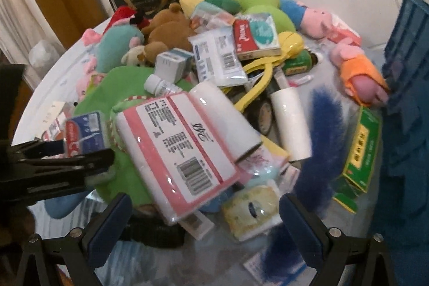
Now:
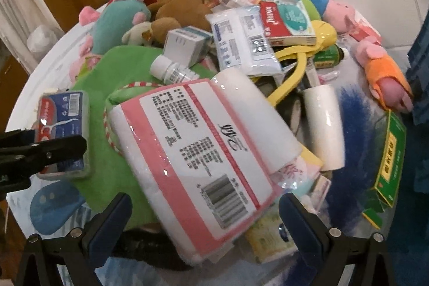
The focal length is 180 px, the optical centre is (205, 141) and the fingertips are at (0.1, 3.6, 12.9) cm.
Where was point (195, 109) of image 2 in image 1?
[174, 113]
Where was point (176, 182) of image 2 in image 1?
[159, 161]
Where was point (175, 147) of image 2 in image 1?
[160, 138]
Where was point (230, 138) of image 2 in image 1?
[200, 133]
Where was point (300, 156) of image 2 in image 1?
[266, 148]
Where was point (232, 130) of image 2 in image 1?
[202, 127]
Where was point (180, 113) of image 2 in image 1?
[163, 116]
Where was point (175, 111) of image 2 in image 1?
[160, 115]
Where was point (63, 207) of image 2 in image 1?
[75, 193]
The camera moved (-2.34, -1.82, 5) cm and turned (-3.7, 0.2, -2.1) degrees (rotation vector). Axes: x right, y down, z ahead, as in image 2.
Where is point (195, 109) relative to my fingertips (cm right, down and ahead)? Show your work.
Match in image 1: (174, 113)
Lens distortion: small
With the camera's turn undone = (174, 113) rotated by (3.7, -0.2, 2.1) degrees = (174, 100)
Disparity in x = 174 - 195 = -21 px
Pixels from centre = 174 - 205 = -31 px
Depth = (focal length * move right - pixels from centre * move ahead) / disparity = (180 * (-2.34) - (-31) * 5) / (-21) = (-421.2 - (-155)) / (-21) = -266.2 / (-21) = 12.7 cm
Right of the camera = (x - centre x) * depth / focal length = (195 - 205) * 12.7 / 180 = -0.7 cm
Down from the camera = (y - centre y) * depth / focal length = (109 - 141) * 12.7 / 180 = -2.3 cm
From the fingertips = (right, down, depth) - fingertips = (-0.7, -2.3, 12.7) - (0.1, 3.6, 12.9) = (-0.8, -5.9, -0.2) cm
Would the fingertips close on that exact spot? no
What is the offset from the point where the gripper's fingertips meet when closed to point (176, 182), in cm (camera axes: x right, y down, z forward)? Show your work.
Match in image 1: (159, 161)
Lens distortion: small
With the camera's turn undone = (159, 161) rotated by (3.7, -0.2, 2.1) degrees = (158, 148)
Disparity in y = 148 - 182 = -34 px
Pixels from centre = 148 - 141 = 7 px
Depth = (focal length * move down - pixels from centre * move ahead) / disparity = (180 * (-1.82) - 7 * 5) / (-34) = (-327.6 - 35) / (-34) = -362.6 / (-34) = 10.7 cm
Right of the camera = (x - centre x) * depth / focal length = (176 - 205) * 10.7 / 180 = -1.7 cm
Down from the camera = (y - centre y) * depth / focal length = (182 - 141) * 10.7 / 180 = 2.4 cm
From the fingertips = (right, down, depth) - fingertips = (-1.7, 2.4, 10.7) - (0.1, 3.6, 12.9) = (-1.8, -1.2, -2.2) cm
Would the fingertips close on that exact spot? maybe
